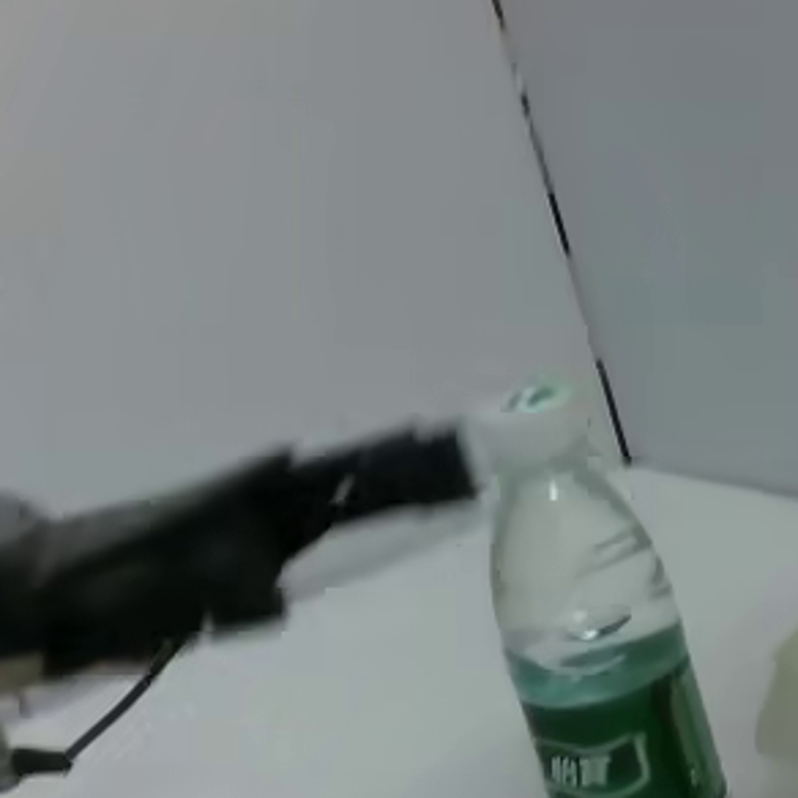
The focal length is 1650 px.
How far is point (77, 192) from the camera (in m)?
0.924
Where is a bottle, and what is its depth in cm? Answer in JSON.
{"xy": [591, 632], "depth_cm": 52.7}
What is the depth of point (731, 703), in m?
0.697
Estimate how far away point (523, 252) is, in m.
1.042
